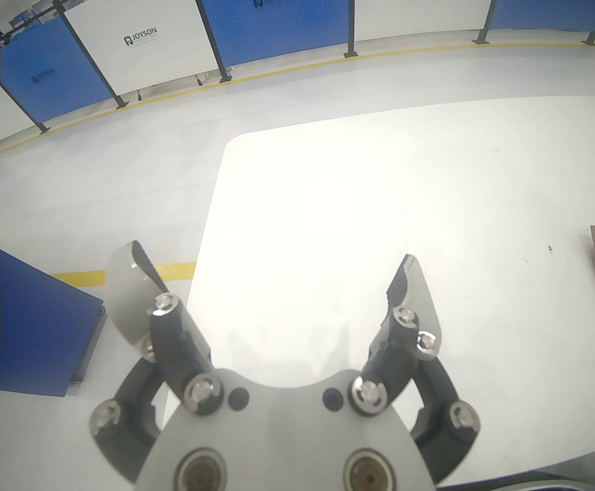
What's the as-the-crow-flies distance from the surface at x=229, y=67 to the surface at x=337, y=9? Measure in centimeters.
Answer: 144.3 cm
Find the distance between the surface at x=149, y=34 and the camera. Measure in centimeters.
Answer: 234.6 cm
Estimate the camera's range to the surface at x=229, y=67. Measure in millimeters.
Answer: 2778 mm
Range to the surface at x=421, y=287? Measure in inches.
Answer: 3.7 in
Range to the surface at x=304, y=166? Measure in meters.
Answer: 0.428 m
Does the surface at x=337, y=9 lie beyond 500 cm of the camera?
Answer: nope
